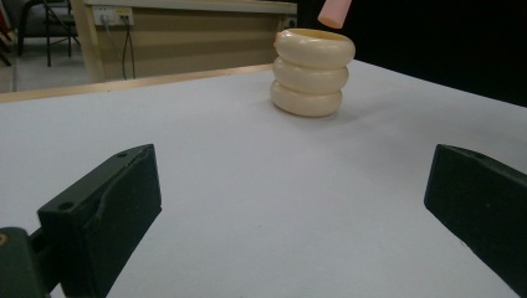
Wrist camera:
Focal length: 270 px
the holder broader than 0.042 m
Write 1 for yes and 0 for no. 1
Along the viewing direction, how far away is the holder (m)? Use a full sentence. The camera sees the holder at a depth of 0.327 m.
